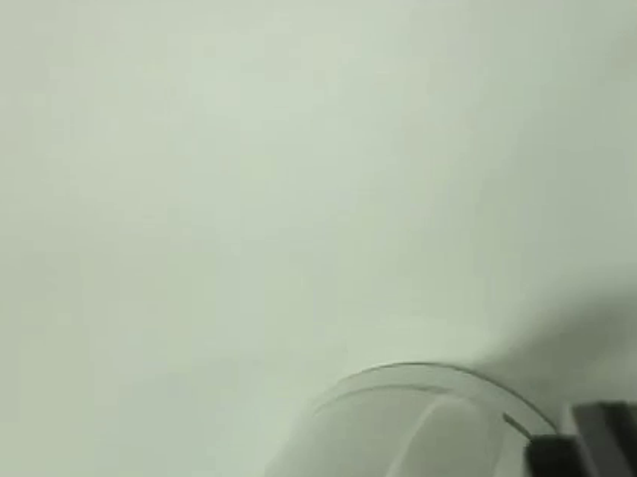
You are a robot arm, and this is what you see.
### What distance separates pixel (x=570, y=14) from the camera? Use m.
Around 0.473m

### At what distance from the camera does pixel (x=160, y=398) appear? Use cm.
Around 59.3cm

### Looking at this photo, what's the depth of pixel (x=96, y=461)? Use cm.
Around 61.8cm

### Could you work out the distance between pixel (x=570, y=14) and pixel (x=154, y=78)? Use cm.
Around 19.7cm

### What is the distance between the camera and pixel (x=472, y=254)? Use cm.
Around 51.5cm

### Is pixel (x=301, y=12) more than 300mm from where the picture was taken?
Yes

